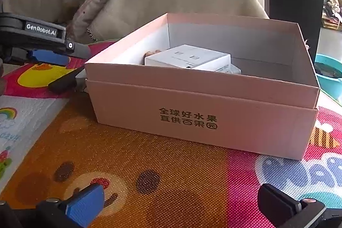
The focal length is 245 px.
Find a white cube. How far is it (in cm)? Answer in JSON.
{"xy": [187, 58], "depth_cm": 24.7}
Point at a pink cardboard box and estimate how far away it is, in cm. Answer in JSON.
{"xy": [203, 116], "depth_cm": 19.1}
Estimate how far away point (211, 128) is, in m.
0.196
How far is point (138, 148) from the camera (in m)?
0.211
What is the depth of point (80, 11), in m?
0.503
